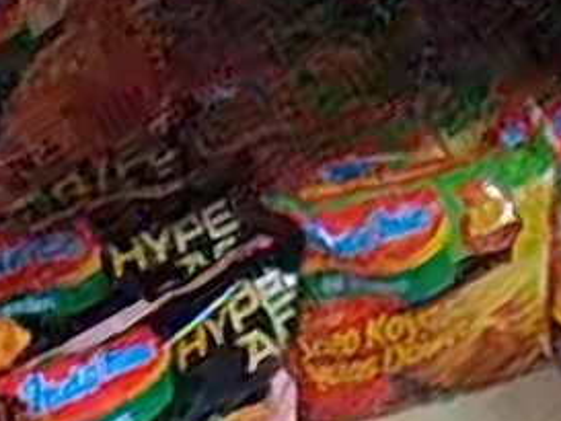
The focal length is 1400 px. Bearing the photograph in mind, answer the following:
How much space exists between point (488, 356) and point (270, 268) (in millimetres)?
123

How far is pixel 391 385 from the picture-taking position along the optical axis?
1.881 feet

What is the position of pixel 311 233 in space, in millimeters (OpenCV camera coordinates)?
(12, 9, 539)

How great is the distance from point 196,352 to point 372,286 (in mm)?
85

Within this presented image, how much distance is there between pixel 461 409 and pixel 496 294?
57 millimetres

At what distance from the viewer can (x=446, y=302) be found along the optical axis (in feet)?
1.838

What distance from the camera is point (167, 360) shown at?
1.617 feet

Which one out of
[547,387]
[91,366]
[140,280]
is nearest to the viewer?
[91,366]

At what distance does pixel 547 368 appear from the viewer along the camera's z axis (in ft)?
1.978

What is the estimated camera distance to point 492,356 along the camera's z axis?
58.8 cm

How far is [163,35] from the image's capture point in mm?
567

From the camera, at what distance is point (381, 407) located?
576 millimetres

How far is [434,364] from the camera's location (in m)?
0.574

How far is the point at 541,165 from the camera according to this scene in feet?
1.896

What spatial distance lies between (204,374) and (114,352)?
0.041 m

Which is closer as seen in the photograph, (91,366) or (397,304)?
(91,366)

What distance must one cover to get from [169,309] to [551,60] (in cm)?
22.0

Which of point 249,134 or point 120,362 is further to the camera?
point 249,134

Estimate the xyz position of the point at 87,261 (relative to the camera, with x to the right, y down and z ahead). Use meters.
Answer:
(-0.073, 0.020, 0.528)

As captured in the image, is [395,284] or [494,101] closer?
[395,284]

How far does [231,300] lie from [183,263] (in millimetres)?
38

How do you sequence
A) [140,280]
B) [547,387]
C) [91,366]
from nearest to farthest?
[91,366], [140,280], [547,387]

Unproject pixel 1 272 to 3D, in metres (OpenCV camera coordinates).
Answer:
(-0.106, 0.023, 0.523)
